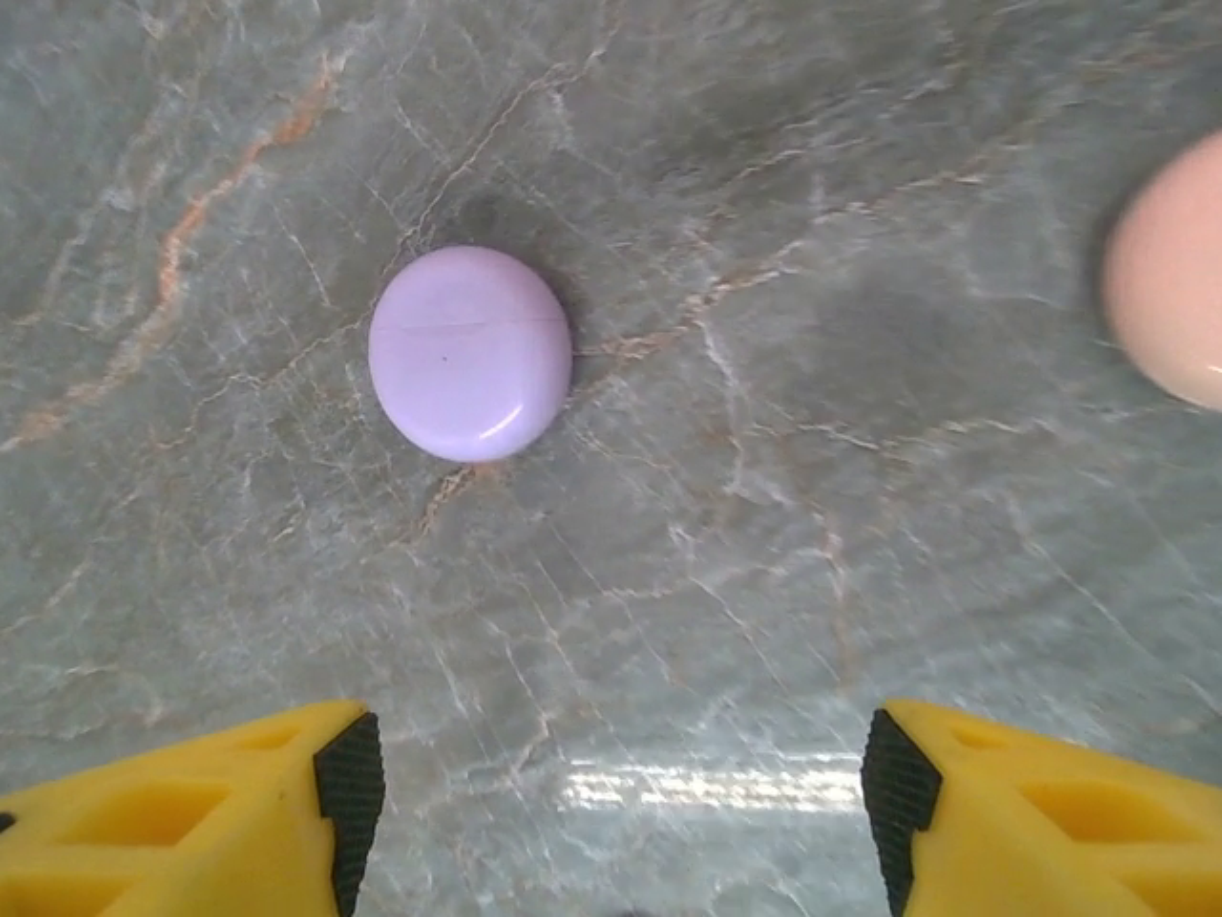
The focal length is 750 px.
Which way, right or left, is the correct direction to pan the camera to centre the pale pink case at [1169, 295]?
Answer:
right
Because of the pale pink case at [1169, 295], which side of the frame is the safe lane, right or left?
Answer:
left
